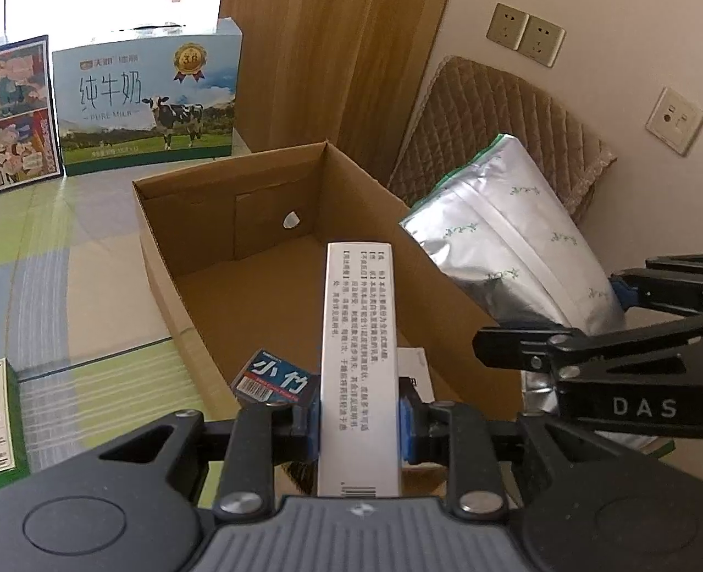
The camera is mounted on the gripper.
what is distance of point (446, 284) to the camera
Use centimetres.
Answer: About 34.5 centimetres.
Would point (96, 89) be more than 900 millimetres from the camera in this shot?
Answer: No
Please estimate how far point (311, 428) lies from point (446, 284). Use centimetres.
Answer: Roughly 25.6 centimetres.
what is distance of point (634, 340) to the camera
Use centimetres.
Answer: Roughly 10.6 centimetres from the viewpoint.
